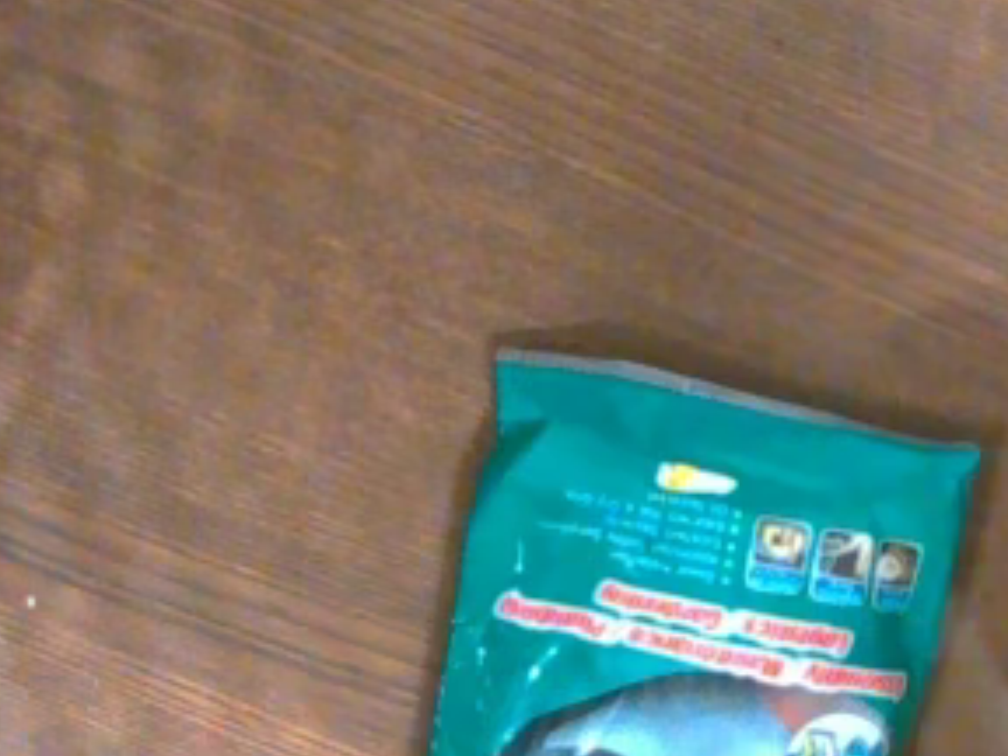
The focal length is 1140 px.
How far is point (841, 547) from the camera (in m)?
0.311
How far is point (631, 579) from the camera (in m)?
0.313
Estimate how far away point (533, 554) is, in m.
0.317
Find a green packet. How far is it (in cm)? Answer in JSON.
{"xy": [715, 530], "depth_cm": 31.2}
